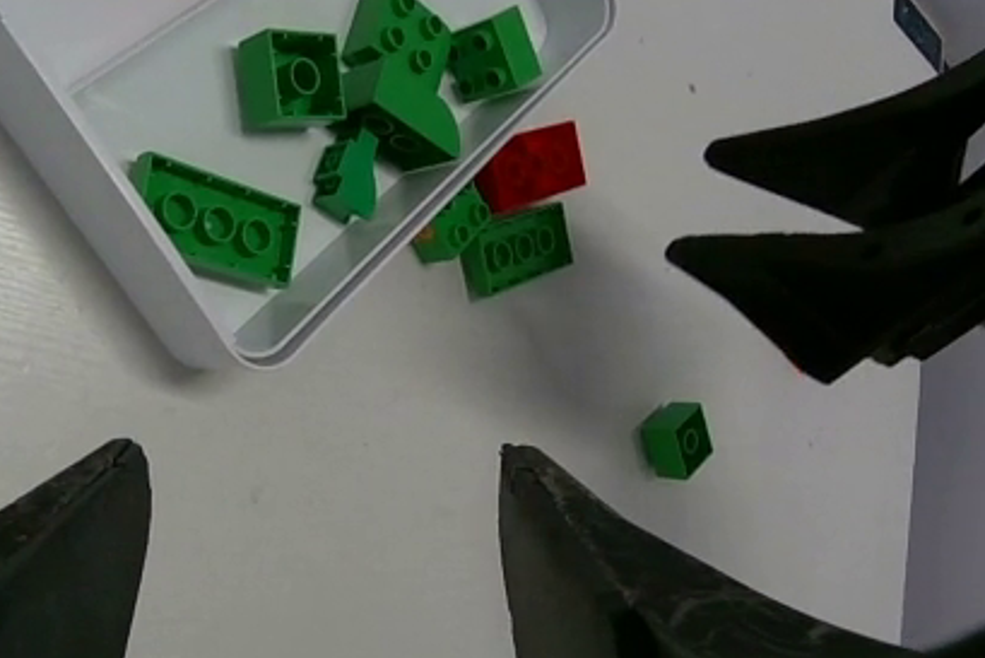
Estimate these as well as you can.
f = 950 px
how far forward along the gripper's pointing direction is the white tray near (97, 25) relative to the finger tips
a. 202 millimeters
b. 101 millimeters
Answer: a.
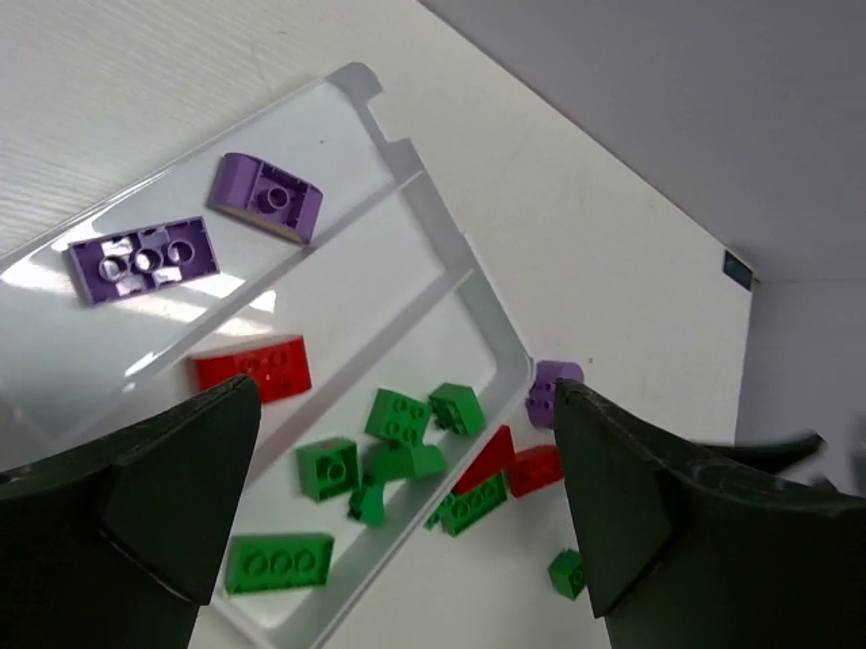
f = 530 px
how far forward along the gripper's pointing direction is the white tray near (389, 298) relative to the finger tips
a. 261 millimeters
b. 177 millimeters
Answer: b.
